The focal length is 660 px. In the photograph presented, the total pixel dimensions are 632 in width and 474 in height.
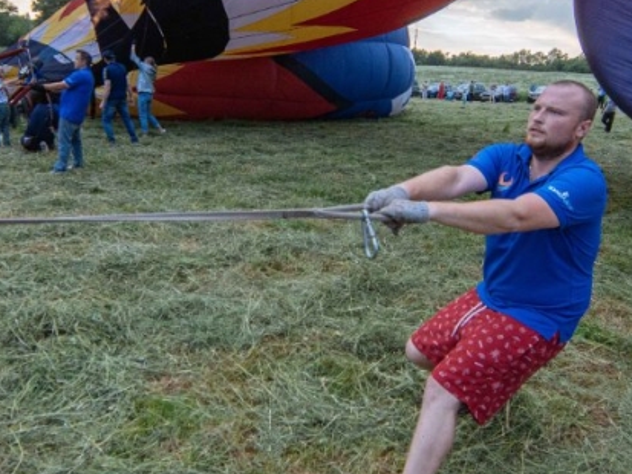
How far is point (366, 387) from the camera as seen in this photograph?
2.99m

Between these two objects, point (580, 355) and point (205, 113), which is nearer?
point (580, 355)

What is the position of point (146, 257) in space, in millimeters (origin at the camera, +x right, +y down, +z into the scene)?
(-1125, 135, 4359)

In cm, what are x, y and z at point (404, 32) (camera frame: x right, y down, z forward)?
(207, -476, 1525)

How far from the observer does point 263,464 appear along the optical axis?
7.99ft

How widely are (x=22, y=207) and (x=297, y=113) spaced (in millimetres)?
7881

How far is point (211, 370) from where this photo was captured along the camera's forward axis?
3046mm

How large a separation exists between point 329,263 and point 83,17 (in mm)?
7974

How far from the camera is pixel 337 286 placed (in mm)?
4086

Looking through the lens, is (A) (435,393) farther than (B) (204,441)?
No

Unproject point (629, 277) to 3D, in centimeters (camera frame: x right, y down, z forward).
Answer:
(225, 29, 476)

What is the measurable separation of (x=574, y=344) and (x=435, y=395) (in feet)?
5.91

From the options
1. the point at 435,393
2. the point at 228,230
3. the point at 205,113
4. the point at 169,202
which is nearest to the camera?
the point at 435,393

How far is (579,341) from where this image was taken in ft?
11.9

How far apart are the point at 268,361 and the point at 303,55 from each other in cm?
972

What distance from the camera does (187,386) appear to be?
2.91 meters

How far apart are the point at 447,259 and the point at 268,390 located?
2.31 meters

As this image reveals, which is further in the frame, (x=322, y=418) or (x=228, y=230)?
(x=228, y=230)

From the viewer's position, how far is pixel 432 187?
229cm

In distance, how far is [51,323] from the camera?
3.31 metres

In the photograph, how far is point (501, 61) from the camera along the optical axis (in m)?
78.0

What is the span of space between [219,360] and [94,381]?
1.91 feet

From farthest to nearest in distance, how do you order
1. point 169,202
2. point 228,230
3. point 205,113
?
point 205,113 > point 169,202 > point 228,230
